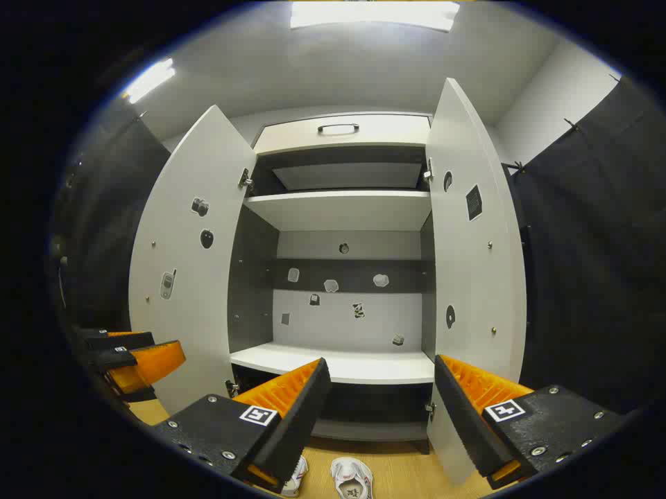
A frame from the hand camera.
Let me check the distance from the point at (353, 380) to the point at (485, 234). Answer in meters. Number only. 0.393
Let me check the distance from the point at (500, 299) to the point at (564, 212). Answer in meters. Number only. 0.922
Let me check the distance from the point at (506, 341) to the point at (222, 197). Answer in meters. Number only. 0.571
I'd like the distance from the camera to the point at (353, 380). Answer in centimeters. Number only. 37.8
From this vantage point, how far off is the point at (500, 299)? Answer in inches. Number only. 6.0
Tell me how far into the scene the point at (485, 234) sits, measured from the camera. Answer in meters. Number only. 0.190
